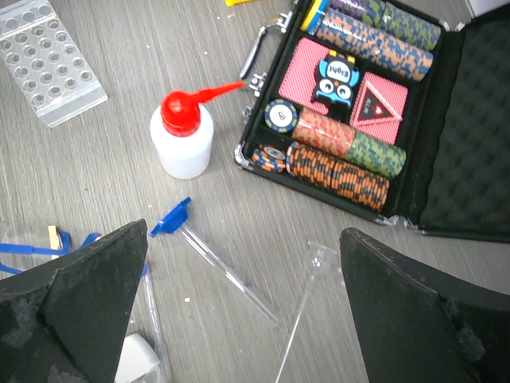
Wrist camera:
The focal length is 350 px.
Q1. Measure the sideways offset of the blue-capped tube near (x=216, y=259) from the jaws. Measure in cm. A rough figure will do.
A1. 3 centimetres to the left.

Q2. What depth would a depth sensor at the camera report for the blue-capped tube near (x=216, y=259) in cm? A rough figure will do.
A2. 40 centimetres.

